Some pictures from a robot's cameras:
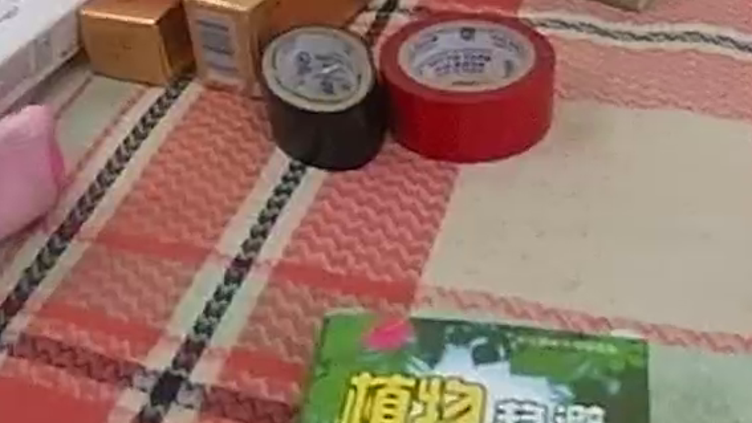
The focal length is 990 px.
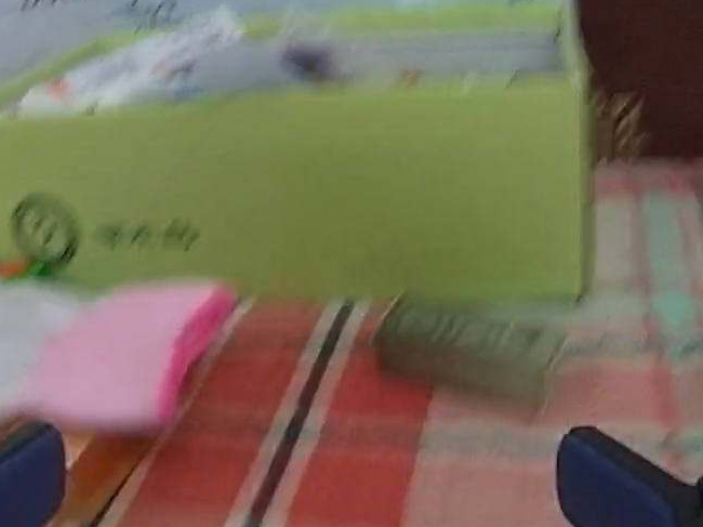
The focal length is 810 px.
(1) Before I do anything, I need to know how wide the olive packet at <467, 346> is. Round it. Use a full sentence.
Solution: The olive packet at <467, 346> measures 3 centimetres across.
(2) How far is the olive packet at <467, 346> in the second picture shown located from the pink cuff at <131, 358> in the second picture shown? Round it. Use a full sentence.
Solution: Between the olive packet at <467, 346> in the second picture shown and the pink cuff at <131, 358> in the second picture shown, the distance is 11 centimetres.
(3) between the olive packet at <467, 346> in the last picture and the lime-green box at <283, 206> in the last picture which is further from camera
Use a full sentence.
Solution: Depth comparison of the olive packet at <467, 346> in the last picture and the lime-green box at <283, 206> in the last picture: the farther is the lime-green box.
